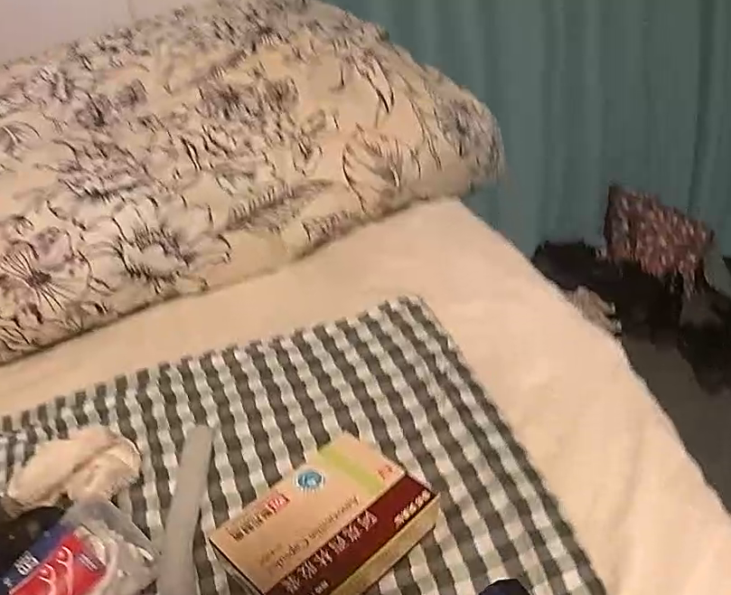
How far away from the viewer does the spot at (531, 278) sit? 50.9 cm
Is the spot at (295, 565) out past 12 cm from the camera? Yes
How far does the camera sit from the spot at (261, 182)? 54.1 cm
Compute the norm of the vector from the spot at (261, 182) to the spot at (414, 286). 18.0 cm
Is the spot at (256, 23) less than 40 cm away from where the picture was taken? No
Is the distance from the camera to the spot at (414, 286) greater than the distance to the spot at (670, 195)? No
